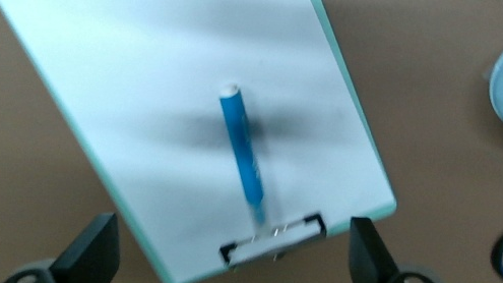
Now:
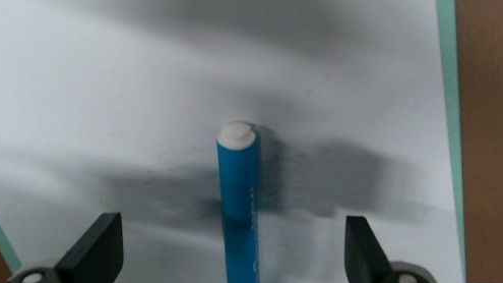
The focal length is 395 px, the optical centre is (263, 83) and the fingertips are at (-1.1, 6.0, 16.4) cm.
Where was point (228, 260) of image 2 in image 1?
[238, 164]
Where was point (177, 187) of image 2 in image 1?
[202, 130]
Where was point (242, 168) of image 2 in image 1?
[235, 108]
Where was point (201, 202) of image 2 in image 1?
[217, 136]
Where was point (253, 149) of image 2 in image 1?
[238, 95]
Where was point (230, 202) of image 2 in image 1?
[232, 129]
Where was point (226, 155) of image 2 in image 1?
[224, 102]
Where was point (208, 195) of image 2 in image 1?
[220, 132]
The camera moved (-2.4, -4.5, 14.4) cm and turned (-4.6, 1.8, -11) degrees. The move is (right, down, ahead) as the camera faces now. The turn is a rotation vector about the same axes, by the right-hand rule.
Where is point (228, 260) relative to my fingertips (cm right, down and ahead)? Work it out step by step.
Match in image 1: (238, 164)
Lens distortion: small
With the camera's turn undone = (238, 164) rotated by (4.6, -1.8, 11) degrees = (214, 124)
Shift in y = 124 − 260 = -136 px
Pixels from centre = 124 − 83 = 41 px
Depth = (focal length × move down − pixels from centre × move ahead) ÷ shift = (395 × (-4.5) − 41 × 14.4) ÷ (-136) = (-1777.5 − 590.4) ÷ (-136) = -2367.9 ÷ (-136) = 17.4 cm
Right of the camera = (x − centre x) × depth ÷ focal length = (228 − 263) × 17.4 ÷ 395 = -1.5 cm
Down from the camera = (y − centre y) × depth ÷ focal length = (260 − 83) × 17.4 ÷ 395 = 7.8 cm
Offset = (right, down, depth) − fingertips = (-1.5, 7.8, 17.4) − (-1.1, 6.0, 16.4) = (-0.4, 1.8, 1.0) cm
Between the fingers? no
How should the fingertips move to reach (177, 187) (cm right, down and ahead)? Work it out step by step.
Match in image 1: (202, 130)
Lens distortion: small
With the camera's turn undone = (202, 130) rotated by (4.6, -1.8, 11) degrees = (185, 85)
Shift in y = 85 − 187 = -102 px
Pixels from centre = 85 − 83 = 2 px
Depth = (focal length × move down − pixels from centre × move ahead) ÷ shift = (395 × (-4.5) − 2 × 14.4) ÷ (-102) = (-1777.5 − 28.8) ÷ (-102) = -1806.3 ÷ (-102) = 17.7 cm
Right of the camera = (x − centre x) × depth ÷ focal length = (177 − 263) × 17.7 ÷ 395 = -3.9 cm
Down from the camera = (y − centre y) × depth ÷ focal length = (187 − 83) × 17.7 ÷ 395 = 4.7 cm
Offset = (right, down, depth) − fingertips = (-3.9, 4.7, 17.7) − (-1.1, 6.0, 16.4) = (-2.8, -1.3, 1.3) cm
Between the fingers? maybe
